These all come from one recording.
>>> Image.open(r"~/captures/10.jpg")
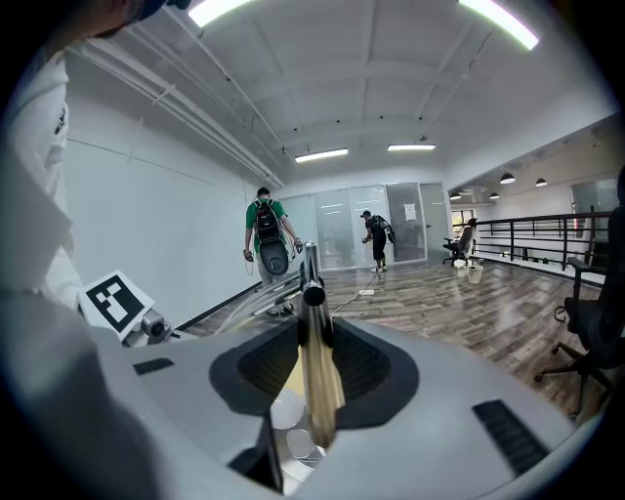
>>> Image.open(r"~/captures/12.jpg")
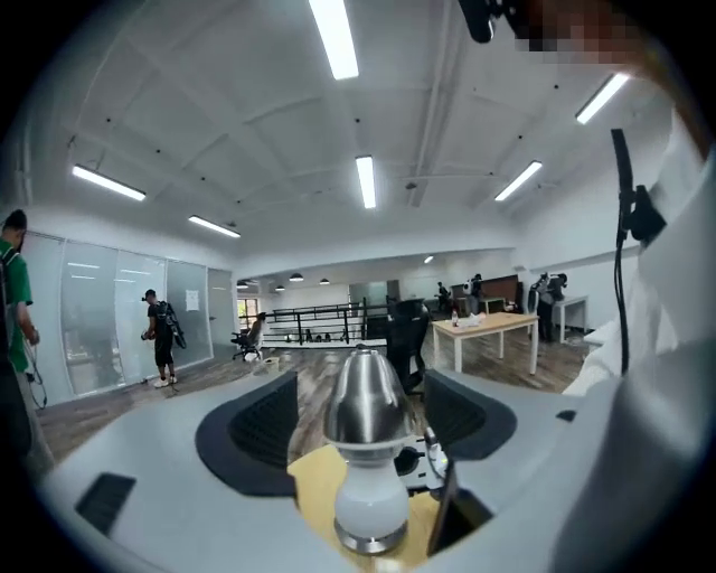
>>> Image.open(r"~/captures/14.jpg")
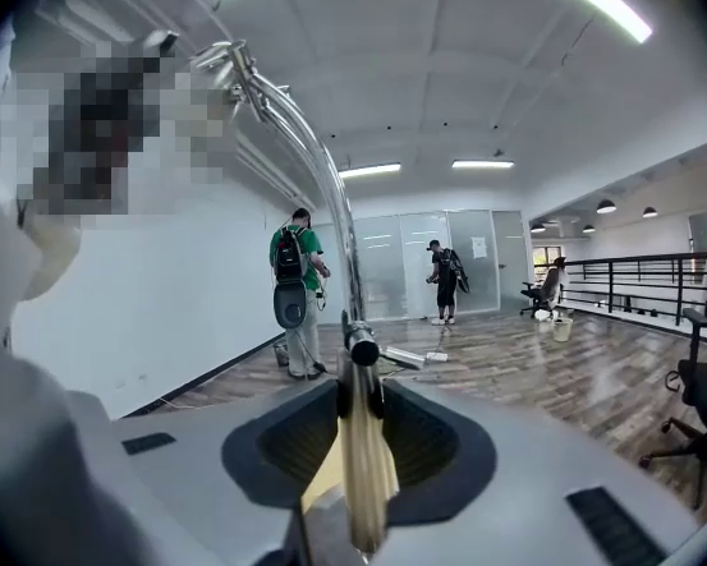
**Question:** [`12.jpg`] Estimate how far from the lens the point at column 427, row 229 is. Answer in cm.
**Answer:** 391 cm

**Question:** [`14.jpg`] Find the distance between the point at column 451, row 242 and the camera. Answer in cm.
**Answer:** 403 cm

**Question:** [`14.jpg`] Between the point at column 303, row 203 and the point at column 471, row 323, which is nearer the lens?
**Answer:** the point at column 471, row 323

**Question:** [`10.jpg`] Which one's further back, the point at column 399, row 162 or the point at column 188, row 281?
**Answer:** the point at column 399, row 162

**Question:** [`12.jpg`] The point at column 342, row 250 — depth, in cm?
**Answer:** 409 cm

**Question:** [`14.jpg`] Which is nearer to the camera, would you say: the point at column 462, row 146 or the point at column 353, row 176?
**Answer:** the point at column 462, row 146

